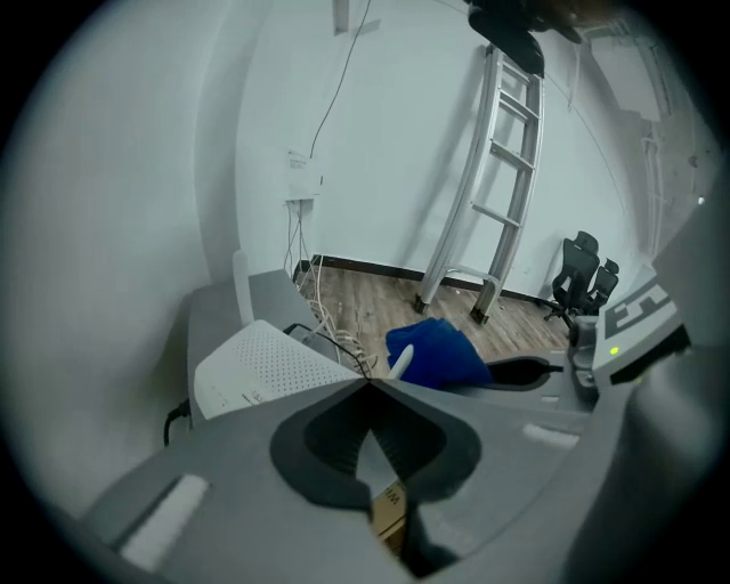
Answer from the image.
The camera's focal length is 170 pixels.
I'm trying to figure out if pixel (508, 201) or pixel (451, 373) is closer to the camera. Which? Pixel (451, 373).
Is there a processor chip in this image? No.
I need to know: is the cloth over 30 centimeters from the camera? No.
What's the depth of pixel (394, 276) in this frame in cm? 131.7 centimeters.
